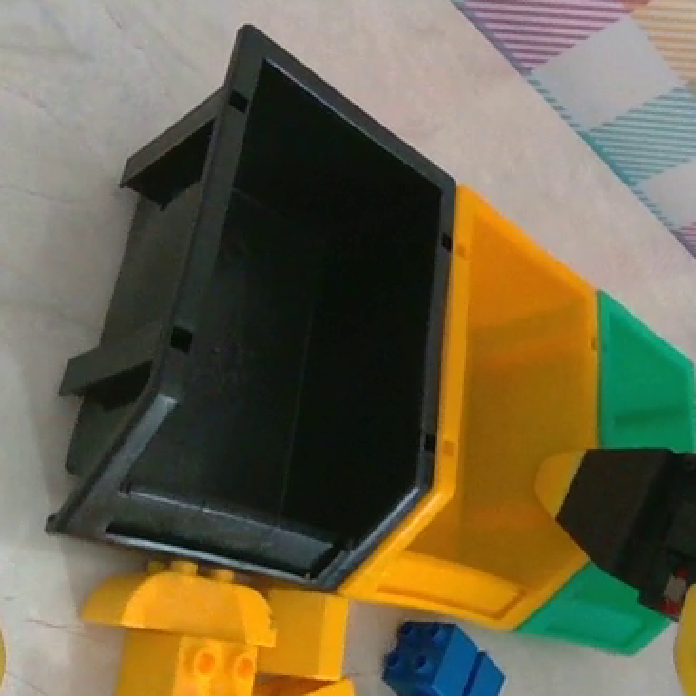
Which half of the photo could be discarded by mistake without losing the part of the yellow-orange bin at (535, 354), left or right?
left
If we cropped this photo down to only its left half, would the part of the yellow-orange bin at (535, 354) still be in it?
no
